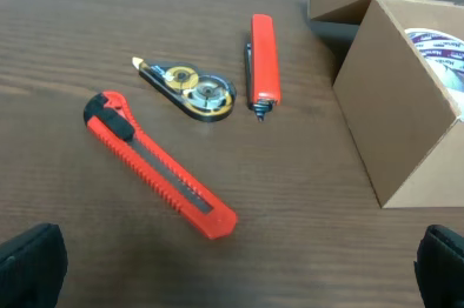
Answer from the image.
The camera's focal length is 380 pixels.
### Please say if the red utility knife at (108, 118) is on the left or right of the tool.
Left

### How far forward of the tool tip is the red utility knife at (108, 118), along the tool axis in cm?
About 17.6 cm

